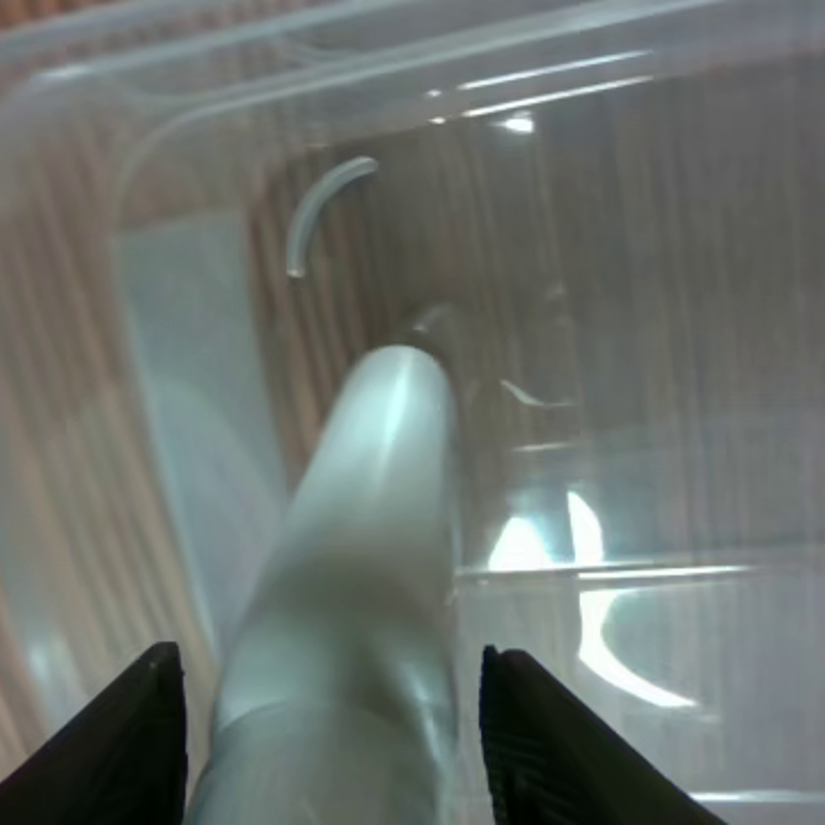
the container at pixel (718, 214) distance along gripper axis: 3.5 inches
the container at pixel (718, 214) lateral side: Right
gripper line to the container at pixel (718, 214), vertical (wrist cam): Up: 1.7 inches
